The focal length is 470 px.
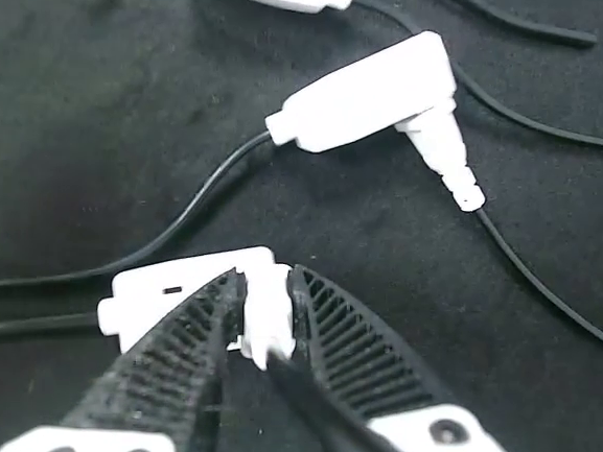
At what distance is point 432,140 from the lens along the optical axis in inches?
6.06

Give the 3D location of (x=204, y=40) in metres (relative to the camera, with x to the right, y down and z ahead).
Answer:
(-0.035, -0.066, 0.168)

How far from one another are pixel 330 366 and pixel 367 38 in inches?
4.94

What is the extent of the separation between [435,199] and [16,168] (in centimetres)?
14.6

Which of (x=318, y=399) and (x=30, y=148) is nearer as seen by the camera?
(x=318, y=399)

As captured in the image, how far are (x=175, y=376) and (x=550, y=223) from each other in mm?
144

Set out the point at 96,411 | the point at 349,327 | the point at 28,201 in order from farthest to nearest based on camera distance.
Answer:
the point at 28,201
the point at 349,327
the point at 96,411

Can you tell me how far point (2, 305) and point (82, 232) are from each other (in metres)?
0.035

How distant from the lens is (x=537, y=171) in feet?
0.571

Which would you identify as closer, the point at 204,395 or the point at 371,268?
the point at 204,395

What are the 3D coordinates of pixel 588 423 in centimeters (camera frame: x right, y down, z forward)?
(10.2, 7.0, 17.0)

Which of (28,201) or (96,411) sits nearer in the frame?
(96,411)

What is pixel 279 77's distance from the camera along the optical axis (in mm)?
170

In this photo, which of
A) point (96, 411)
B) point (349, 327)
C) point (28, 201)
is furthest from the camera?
point (28, 201)

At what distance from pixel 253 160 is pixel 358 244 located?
0.157 ft

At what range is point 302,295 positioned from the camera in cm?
12.1

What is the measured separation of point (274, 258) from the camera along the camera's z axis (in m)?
0.166

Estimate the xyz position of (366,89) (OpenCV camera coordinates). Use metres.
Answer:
(0.020, -0.042, 0.146)

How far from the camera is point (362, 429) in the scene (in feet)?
0.254

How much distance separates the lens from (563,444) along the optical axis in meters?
0.169

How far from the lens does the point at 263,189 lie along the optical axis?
0.548 ft

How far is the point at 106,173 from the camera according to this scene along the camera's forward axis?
164 mm

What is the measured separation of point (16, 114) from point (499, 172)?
171mm
